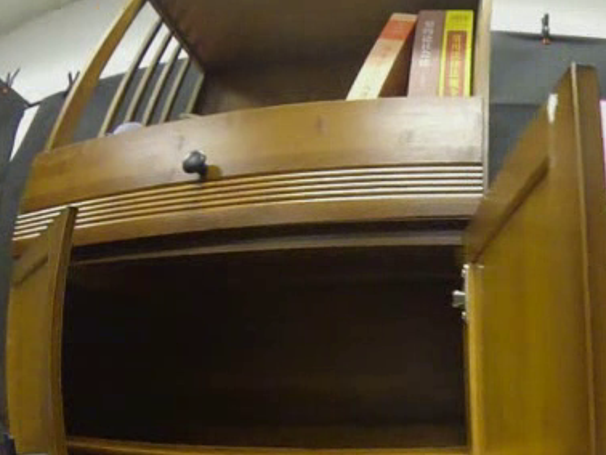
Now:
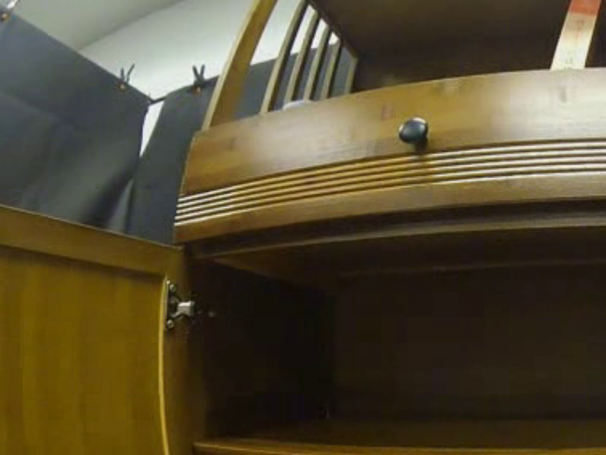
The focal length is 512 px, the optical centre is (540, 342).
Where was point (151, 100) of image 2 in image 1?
[28, 104]
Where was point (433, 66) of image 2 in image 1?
[265, 84]
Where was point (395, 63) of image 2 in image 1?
[236, 79]
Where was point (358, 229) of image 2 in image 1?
[147, 251]
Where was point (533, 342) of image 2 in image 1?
[329, 352]
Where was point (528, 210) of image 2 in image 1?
[278, 234]
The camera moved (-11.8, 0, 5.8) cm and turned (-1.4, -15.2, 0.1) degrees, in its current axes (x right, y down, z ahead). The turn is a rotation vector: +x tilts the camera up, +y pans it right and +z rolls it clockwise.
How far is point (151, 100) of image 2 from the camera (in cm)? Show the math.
In image 1: (28, 104)
Lens distortion: too large to triangulate
Depth by eye ≈ 107.2 cm
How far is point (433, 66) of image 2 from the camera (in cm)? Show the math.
In image 1: (265, 84)
Lens distortion: too large to triangulate
Depth by eye ≈ 89.2 cm
